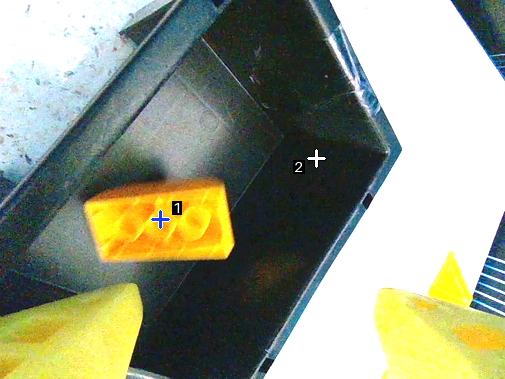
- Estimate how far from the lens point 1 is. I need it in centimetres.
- about 13.0 centimetres
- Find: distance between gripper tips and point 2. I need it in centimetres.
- about 10.5 centimetres
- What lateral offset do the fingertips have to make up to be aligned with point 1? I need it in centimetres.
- 4.1 centimetres left
